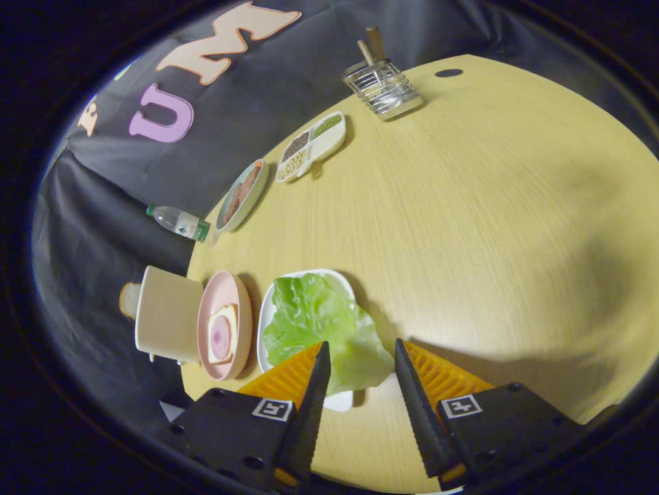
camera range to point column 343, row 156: 32 centimetres
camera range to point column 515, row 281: 11 centimetres
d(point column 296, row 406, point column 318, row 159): 36 centimetres
